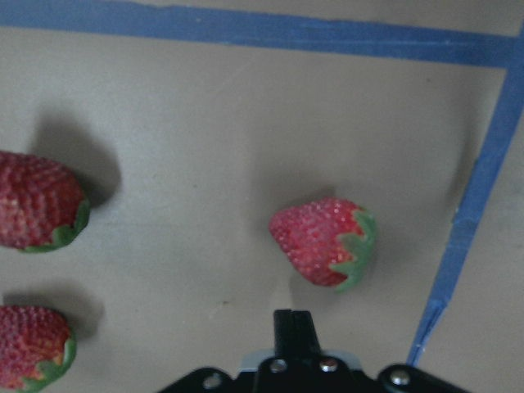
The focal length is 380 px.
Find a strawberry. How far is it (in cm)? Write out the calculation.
Location: (324, 235)
Edge pixels: (269, 224), (370, 254)
Size in pixels = √((370 − 269)² + (254 − 224)²) = 105 px
Real size ≈ 3.8 cm
Distance = focal length × real size / size in pixels = 380 × 3.8 / 105 = 13.8 cm
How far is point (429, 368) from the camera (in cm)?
18.2
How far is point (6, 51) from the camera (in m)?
0.119
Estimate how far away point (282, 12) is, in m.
0.116
